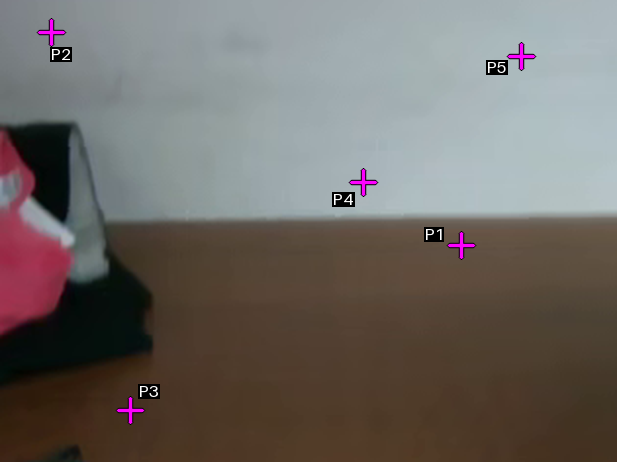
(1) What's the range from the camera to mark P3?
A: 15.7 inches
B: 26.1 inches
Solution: A
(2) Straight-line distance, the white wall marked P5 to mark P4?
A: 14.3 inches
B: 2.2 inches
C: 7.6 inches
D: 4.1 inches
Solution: C
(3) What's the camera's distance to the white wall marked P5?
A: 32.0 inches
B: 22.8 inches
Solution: B
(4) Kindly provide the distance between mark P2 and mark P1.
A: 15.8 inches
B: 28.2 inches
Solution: A
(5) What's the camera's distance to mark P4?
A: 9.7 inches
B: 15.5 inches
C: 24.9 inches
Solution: C
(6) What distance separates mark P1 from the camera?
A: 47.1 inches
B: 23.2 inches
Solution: B
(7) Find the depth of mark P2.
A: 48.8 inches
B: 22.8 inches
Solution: B
